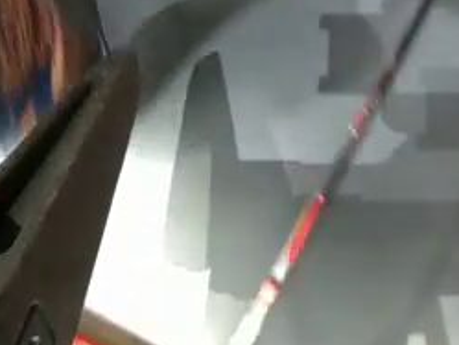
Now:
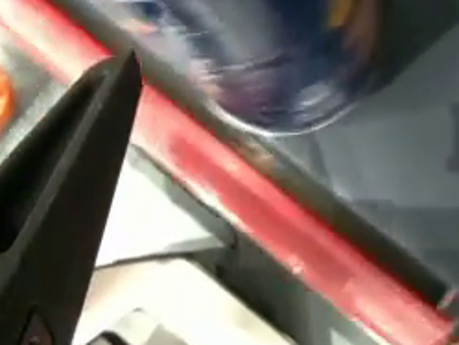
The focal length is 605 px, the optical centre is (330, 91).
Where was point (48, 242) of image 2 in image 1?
on the gripper
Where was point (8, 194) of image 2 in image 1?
on the gripper
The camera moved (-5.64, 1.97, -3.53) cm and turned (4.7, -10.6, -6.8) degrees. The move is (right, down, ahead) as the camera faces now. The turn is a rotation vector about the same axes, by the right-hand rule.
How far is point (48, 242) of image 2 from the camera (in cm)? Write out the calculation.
Same point in image 1: it moves with the camera, so can't triangulate
Depth ≈ 8.1 cm
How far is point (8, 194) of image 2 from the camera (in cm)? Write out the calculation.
Same point in image 1: it moves with the camera, so can't triangulate
Depth ≈ 8.4 cm
